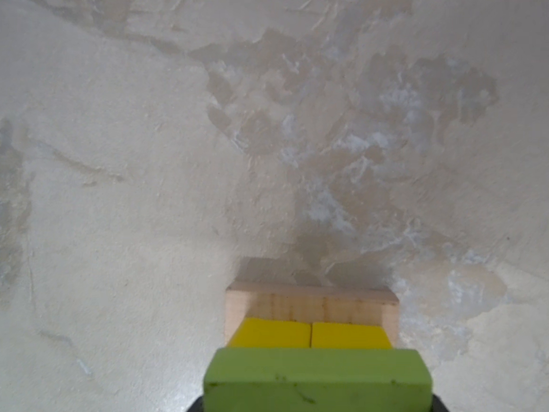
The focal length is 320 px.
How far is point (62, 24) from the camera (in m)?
0.14
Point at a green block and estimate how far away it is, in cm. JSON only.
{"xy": [309, 411], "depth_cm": 8.5}
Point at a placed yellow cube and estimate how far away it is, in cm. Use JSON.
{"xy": [340, 336], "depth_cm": 12.5}
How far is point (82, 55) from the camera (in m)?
0.14
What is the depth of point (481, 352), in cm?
15.3
